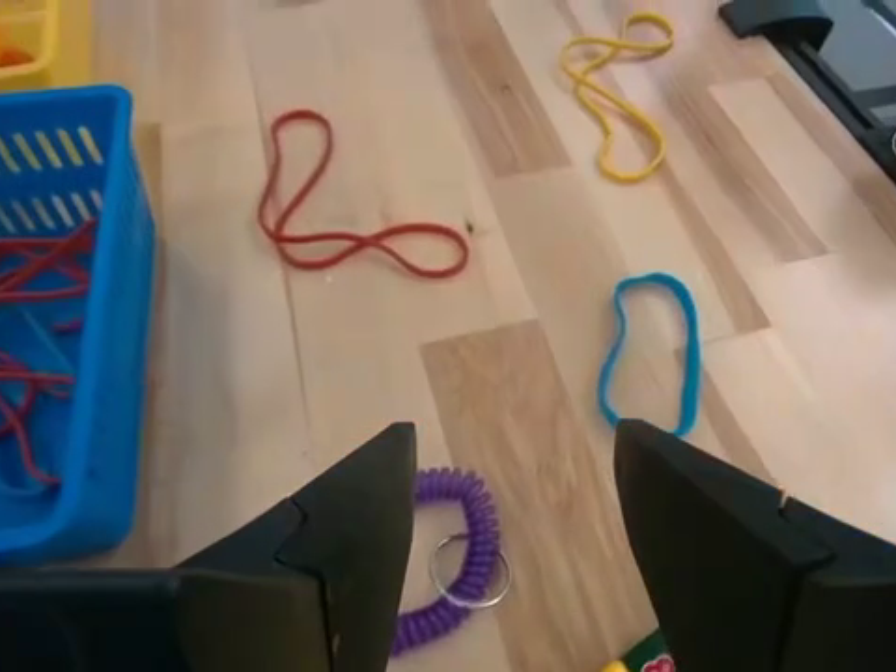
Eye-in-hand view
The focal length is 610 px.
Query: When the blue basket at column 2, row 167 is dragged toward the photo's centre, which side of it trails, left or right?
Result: Left.
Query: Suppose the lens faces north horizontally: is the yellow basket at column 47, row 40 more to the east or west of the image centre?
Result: West.
